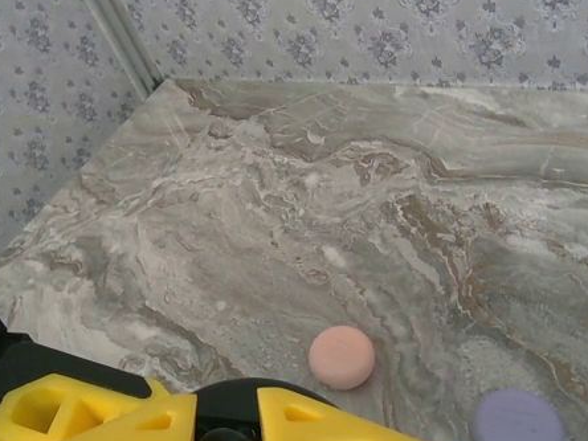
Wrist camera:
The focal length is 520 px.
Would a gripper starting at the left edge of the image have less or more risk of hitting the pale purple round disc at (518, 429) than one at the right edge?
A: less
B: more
A
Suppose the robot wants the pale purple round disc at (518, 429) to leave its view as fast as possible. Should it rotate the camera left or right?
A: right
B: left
B
